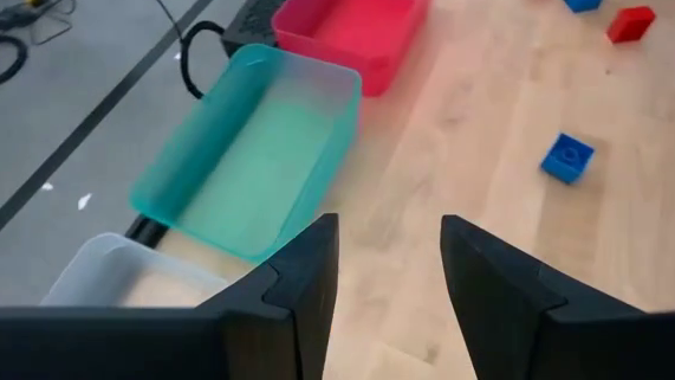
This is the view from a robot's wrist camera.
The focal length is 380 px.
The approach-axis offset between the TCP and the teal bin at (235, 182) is 9 inches.
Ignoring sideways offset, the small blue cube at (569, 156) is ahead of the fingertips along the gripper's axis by 9 inches.
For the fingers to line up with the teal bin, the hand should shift 5 inches to the left.
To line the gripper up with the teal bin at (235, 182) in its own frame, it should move 5 inches to the left and 3 inches down.
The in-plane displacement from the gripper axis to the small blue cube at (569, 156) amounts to 7 inches to the right and 2 inches down.
